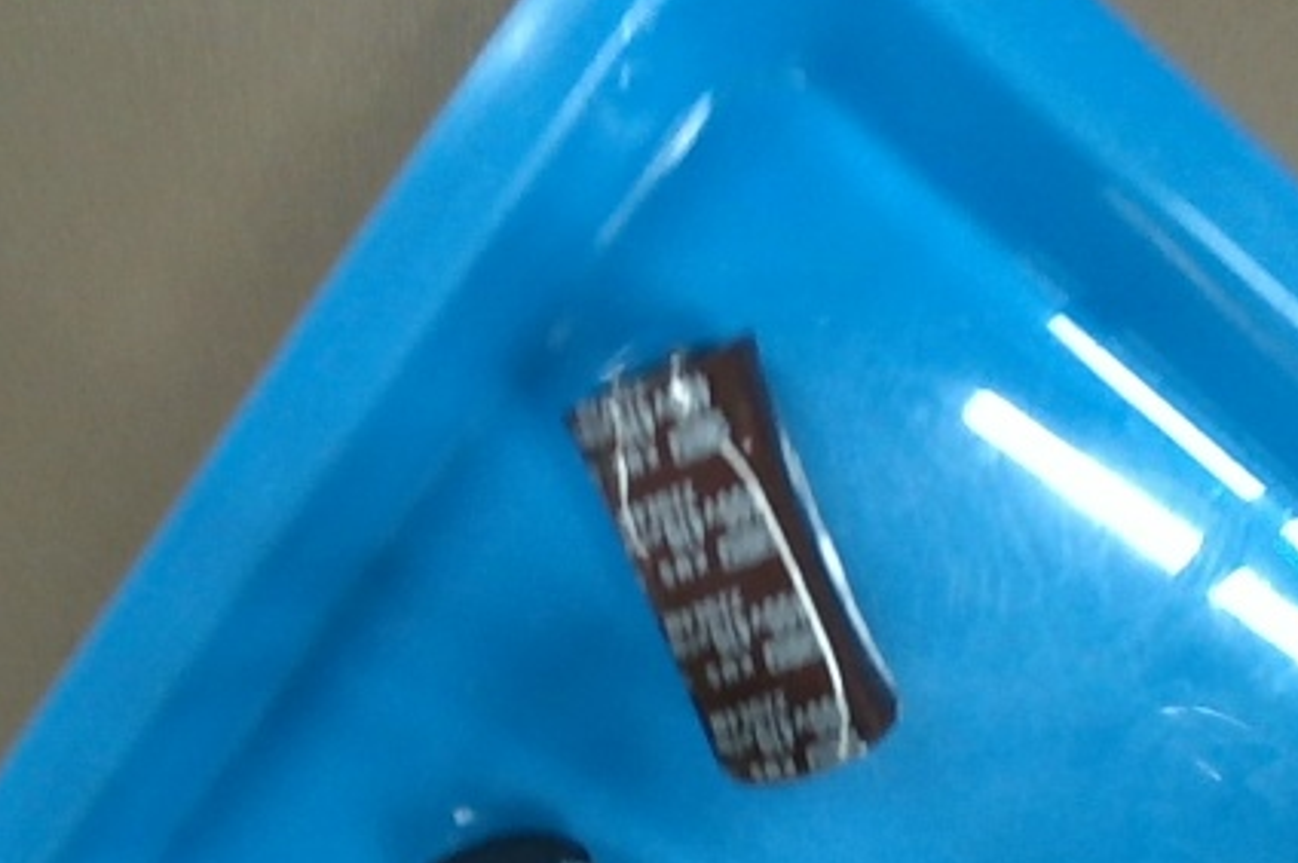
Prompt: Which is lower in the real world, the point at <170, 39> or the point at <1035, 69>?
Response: It's the point at <170, 39>.

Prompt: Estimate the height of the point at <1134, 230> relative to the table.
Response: It's 0.023 m up.

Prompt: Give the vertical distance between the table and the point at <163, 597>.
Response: It's 0.031 m up.

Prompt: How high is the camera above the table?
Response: It's 0.189 m up.

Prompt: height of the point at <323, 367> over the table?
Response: Its height is 0.032 m.

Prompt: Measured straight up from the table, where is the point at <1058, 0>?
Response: Its height is 0.032 m.

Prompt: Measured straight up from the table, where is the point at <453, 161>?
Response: Its height is 0.032 m.

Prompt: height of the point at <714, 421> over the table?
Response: It's 0.031 m up.

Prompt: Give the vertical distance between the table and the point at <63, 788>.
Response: It's 0.031 m up.

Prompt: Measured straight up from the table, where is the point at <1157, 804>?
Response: Its height is 0.000 m.

